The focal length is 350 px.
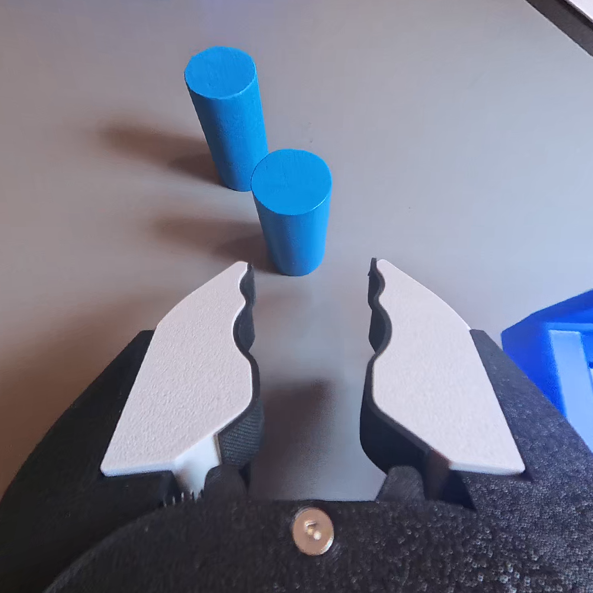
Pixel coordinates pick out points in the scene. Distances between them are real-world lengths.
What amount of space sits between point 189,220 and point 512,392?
169mm

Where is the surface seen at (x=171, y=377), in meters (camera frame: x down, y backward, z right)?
(0.018, -0.081, -0.028)

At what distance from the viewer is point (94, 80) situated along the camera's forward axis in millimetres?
223

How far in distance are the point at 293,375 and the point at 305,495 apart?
1.95 inches

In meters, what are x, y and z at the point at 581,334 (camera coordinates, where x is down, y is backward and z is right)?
(0.013, -0.117, 0.100)

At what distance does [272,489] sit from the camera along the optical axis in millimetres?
150

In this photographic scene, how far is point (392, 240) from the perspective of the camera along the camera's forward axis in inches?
7.27

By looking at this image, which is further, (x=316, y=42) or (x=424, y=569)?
(x=316, y=42)

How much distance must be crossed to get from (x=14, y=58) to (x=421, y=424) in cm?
31.7

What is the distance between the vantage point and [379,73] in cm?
22.2

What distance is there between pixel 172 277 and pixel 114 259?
0.105ft

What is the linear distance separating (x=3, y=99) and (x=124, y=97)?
72 mm

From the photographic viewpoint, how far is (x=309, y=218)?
12.7 centimetres

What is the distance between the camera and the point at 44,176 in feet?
0.659

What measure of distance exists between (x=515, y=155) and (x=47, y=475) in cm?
25.0

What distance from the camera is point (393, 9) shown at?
24.1 centimetres

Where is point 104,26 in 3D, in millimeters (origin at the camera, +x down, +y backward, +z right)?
(-184, -239, -130)

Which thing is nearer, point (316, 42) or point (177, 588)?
point (177, 588)

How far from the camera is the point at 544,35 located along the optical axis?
0.757 feet

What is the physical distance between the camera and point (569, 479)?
0.190 feet
